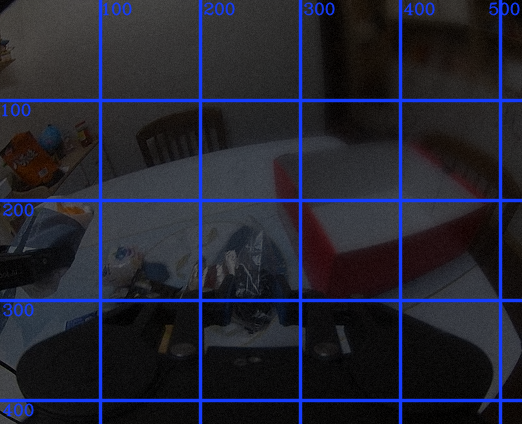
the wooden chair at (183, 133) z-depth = 119.3 cm
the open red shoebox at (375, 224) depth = 37.8 cm
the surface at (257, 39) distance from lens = 97.9 cm
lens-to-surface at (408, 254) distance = 23.0 cm
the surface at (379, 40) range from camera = 201.0 cm
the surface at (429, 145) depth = 68.7 cm
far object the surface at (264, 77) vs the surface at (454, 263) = The surface at (264, 77)
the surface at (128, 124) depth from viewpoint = 109.9 cm
